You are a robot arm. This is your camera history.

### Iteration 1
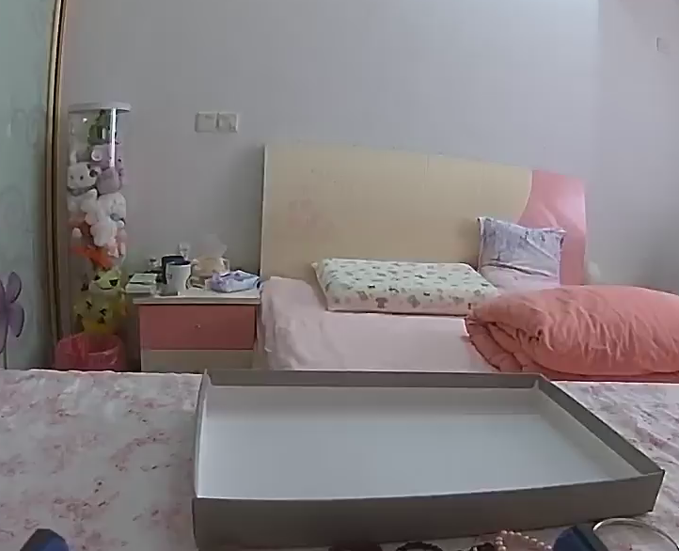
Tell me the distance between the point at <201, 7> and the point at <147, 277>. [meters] 1.17
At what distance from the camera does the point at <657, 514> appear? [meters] 0.36
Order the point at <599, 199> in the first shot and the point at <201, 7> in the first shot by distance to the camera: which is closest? point at <201, 7> in the first shot

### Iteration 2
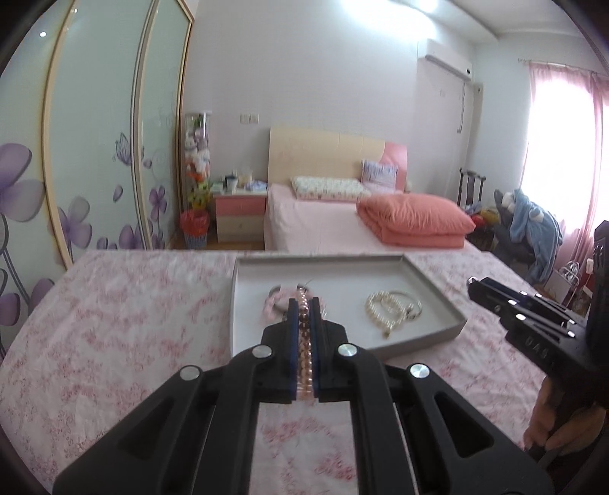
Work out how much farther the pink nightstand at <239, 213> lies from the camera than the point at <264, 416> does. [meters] 1.79
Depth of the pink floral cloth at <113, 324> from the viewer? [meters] 0.24
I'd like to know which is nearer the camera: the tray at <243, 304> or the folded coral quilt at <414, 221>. tray
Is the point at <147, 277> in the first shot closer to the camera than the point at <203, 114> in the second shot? No
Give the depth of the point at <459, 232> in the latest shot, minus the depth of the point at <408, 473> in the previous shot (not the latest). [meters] 0.88
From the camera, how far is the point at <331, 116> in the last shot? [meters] 2.05
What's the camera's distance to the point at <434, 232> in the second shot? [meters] 1.26
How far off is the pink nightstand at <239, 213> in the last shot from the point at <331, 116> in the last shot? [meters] 1.31
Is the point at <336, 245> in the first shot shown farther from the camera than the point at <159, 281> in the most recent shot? Yes
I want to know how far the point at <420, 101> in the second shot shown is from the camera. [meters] 2.08
